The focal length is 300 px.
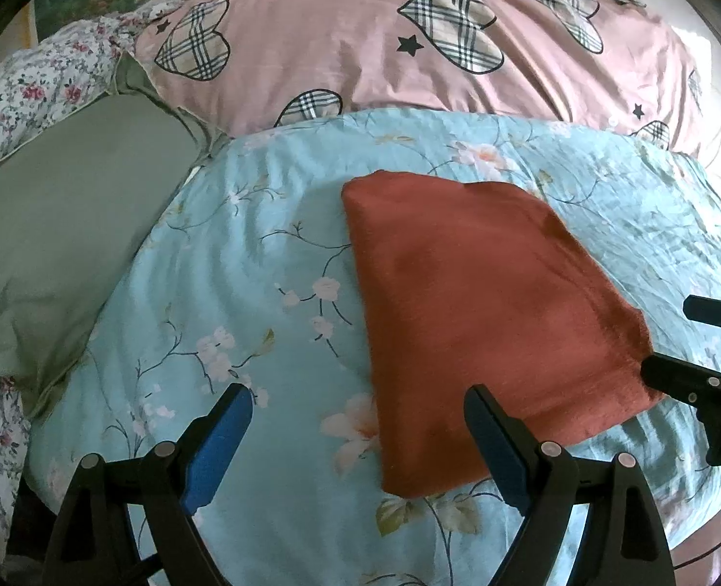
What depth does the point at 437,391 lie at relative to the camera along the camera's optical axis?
175 millimetres

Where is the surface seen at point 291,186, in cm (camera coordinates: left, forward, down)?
(9.7, 39.9, -15.2)

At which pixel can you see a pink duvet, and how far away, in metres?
(364, 61), 0.415 metres

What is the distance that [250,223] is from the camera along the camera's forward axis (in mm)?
363

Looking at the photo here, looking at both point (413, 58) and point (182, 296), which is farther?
point (413, 58)

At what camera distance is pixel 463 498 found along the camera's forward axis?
0.497ft

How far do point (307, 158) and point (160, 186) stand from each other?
0.253 metres

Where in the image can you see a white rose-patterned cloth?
[23,99]

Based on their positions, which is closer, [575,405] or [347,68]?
[575,405]

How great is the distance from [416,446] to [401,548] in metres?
0.071

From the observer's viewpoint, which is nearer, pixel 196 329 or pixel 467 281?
pixel 467 281

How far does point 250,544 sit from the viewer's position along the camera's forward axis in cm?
13.8

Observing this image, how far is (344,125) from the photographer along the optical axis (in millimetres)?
475

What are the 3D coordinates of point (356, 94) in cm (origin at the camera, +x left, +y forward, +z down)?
(0.6, 47.1, -37.0)

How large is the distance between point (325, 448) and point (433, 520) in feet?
0.289

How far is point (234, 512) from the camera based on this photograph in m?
0.154

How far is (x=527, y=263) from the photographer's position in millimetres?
234

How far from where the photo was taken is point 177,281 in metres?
0.316

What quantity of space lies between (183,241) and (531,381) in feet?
1.415

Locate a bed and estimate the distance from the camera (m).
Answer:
[275, 280], 0.299 m
